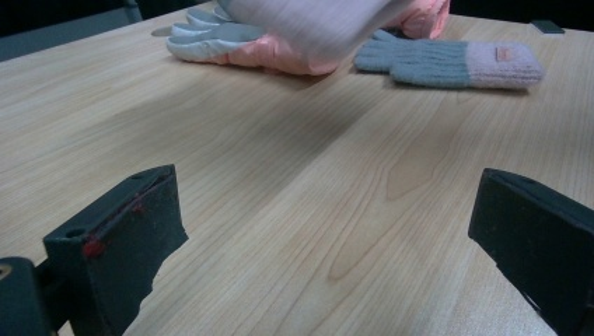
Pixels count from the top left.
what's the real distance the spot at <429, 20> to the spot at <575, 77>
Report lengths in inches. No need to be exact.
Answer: I get 6 inches.
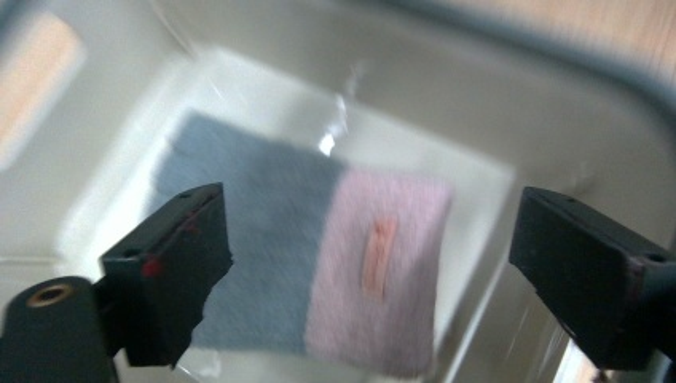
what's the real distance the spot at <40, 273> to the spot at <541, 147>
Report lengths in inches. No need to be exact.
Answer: I get 11 inches.
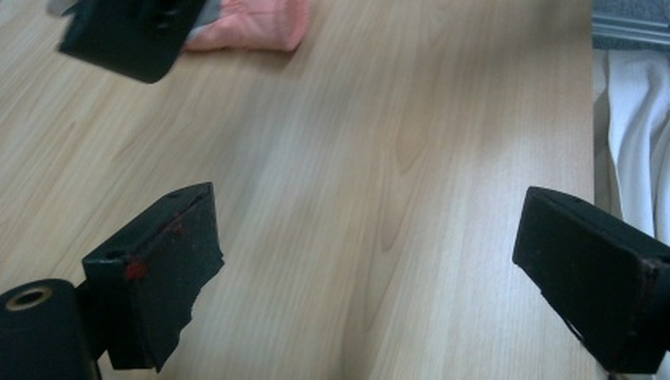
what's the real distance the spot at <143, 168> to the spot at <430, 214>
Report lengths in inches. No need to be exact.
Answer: I get 9 inches.
